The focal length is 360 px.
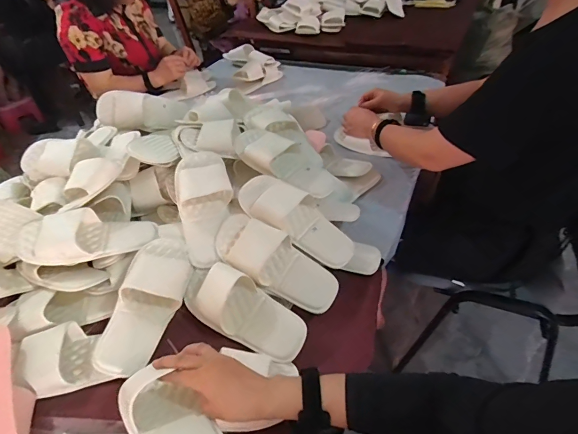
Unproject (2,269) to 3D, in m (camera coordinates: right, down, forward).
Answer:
(-0.522, 0.095, 0.671)

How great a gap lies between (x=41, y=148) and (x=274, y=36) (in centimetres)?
97.9

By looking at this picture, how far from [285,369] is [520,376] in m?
0.944

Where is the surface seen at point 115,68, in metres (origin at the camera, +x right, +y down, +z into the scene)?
(-0.576, -0.492, 1.218)

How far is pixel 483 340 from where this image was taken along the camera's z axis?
1.159 m

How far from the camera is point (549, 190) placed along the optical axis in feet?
3.442

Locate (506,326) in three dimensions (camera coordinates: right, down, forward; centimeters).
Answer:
(68.4, 34.5, 112.1)

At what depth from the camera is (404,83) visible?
1.175m

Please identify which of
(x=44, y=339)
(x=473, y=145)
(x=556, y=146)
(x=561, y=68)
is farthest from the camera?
(x=473, y=145)

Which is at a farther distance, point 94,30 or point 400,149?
point 94,30

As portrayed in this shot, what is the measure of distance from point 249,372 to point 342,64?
1.240 m

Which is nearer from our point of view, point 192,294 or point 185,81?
point 192,294

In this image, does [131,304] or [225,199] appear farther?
[225,199]

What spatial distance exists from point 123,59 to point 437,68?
1046mm

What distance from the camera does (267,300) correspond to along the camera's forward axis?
23.49 inches

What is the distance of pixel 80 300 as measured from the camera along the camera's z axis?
65.6 cm

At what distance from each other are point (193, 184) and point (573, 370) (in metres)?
1.254

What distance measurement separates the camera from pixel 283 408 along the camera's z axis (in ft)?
1.352

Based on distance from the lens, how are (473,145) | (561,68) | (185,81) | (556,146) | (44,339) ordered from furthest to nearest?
(185,81), (473,145), (556,146), (561,68), (44,339)

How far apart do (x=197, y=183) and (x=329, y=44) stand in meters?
0.906

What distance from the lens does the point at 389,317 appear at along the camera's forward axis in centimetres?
123.1

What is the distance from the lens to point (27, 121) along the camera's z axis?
2259 millimetres

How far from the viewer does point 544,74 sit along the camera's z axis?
2.323 feet
